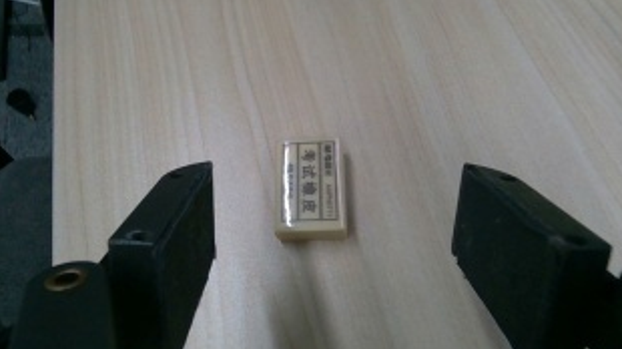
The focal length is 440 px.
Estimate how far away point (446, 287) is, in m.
0.13
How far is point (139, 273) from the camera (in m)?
0.07
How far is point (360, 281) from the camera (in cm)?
13.8
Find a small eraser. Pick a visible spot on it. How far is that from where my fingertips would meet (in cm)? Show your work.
Where the fingertips would meet: at (326, 185), depth ≈ 11.2 cm
Small eraser: at (312, 195), depth ≈ 13.8 cm
Ahead = object depth - fingertip depth = 13.8 - 11.2 = 2.6 cm
Right of the fingertips ≈ -0.3 cm
Down from the fingertips ≈ 0.5 cm
Distance = sqrt(ahead^2 + right^2 + down^2) = sqrt(2.6^2 + (-0.3)^2 + 0.5^2) = 2.7 cm
